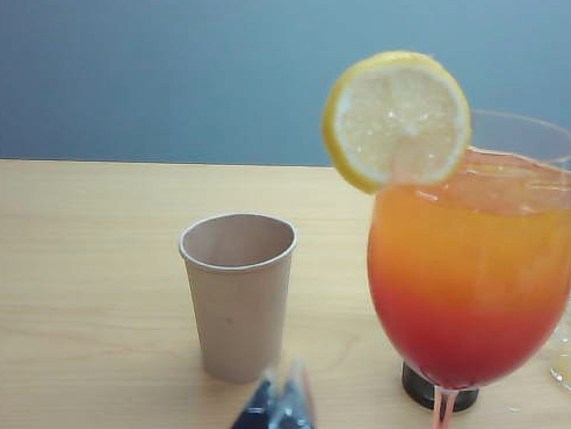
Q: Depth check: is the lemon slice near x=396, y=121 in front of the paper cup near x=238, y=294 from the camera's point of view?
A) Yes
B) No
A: A) Yes
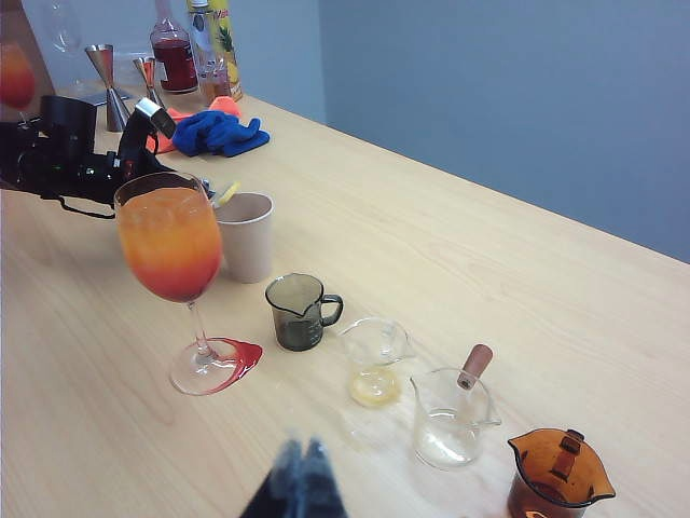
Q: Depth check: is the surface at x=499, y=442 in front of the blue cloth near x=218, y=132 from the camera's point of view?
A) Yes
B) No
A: A) Yes
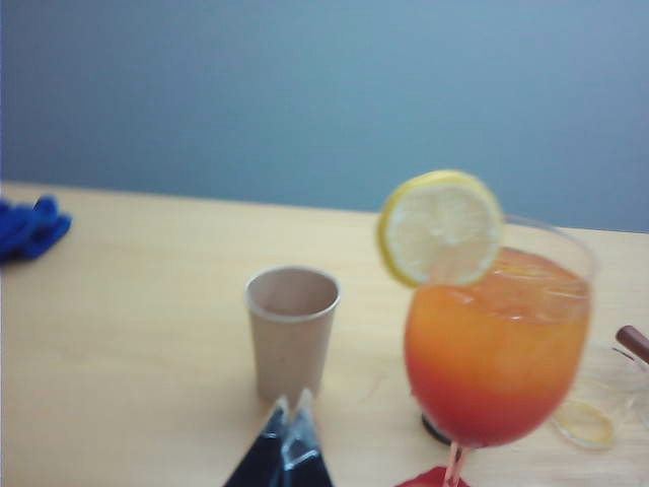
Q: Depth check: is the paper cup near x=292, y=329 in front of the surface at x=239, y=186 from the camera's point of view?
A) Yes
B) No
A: A) Yes
